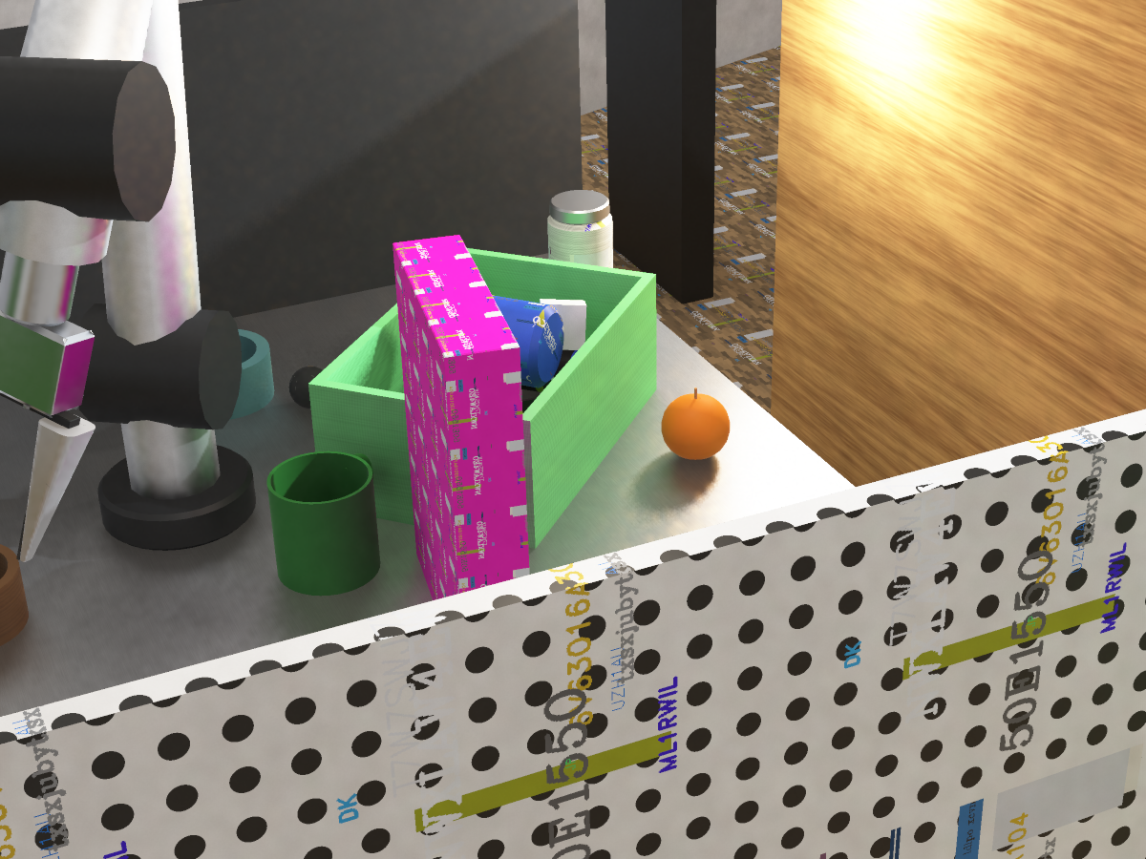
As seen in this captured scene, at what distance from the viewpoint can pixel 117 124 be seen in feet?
3.766

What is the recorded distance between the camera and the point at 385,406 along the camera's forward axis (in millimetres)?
1569

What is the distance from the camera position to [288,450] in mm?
1734

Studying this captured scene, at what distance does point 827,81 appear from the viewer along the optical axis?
2070mm

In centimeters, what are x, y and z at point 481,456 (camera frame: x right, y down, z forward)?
(-6.3, 1.9, 131.3)

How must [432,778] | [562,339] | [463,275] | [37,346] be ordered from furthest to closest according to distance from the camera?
[562,339] → [463,275] → [37,346] → [432,778]

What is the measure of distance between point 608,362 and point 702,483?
13.4 cm

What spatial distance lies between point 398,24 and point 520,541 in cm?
76.1

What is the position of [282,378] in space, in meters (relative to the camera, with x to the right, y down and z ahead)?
(-0.283, -0.050, 1.862)

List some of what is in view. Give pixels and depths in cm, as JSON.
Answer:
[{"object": "mug", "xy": [325, 530], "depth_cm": 149.6}]

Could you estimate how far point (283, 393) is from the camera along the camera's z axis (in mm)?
1833

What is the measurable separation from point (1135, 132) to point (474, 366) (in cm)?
67.8

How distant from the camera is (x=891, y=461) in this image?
2.125 meters

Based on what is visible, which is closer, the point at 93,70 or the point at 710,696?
the point at 710,696

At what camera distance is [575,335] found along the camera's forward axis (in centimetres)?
170.6

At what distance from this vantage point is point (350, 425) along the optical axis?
62.66 inches

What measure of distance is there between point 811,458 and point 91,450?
653 mm

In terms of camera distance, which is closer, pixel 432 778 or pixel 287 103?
pixel 432 778
